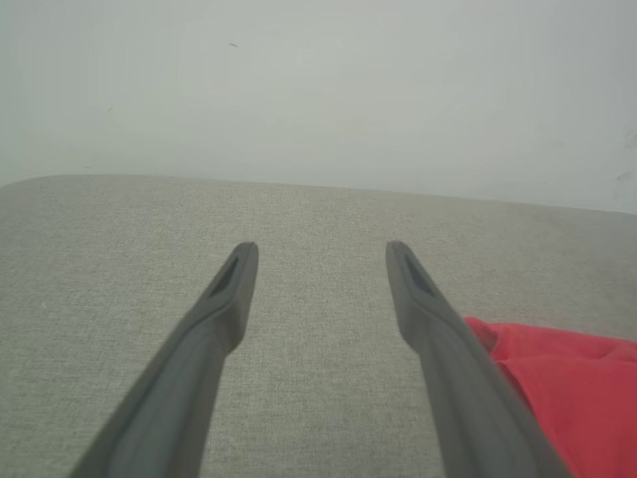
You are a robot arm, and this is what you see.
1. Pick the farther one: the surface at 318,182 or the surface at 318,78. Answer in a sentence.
Of the surface at 318,182 and the surface at 318,78, the one with the larger depth is the surface at 318,182.
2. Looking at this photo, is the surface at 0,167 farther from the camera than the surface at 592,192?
no
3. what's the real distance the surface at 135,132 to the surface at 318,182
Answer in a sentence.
Measured in 3D, the distance from the surface at 135,132 to the surface at 318,182 is 0.334 m.
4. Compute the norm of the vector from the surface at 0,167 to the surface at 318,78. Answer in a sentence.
In the real scene, the surface at 0,167 and the surface at 318,78 are separated by 0.596 m, point to point.
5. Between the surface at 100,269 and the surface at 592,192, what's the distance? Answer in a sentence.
The Euclidean distance from the surface at 100,269 to the surface at 592,192 measures 0.918 m.
